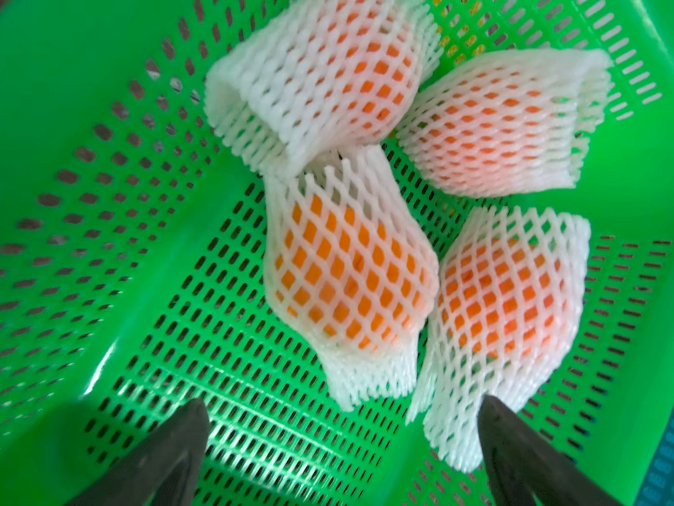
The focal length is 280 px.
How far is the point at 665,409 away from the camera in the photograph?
13.0 centimetres

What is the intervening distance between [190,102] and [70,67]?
0.042 m

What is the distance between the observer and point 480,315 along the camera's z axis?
0.472 feet

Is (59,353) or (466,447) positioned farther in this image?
(466,447)

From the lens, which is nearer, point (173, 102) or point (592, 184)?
point (173, 102)

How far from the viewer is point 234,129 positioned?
113 millimetres

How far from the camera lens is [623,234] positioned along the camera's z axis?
0.550ft

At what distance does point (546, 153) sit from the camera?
128 millimetres

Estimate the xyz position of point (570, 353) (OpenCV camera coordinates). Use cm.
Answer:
(13.2, 5.3, 15.9)

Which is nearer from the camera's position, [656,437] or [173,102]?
[173,102]

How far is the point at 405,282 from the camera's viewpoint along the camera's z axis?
0.397 feet

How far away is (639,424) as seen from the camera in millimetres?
129

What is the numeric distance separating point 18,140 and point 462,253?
0.177m

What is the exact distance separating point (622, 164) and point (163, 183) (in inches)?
10.01

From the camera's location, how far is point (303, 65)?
103mm

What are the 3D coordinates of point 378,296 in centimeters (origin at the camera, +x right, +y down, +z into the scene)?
(1.7, 1.7, 11.7)

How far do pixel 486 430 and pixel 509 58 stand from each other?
0.150m

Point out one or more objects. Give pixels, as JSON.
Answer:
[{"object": "foam net", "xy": [369, 376]}]
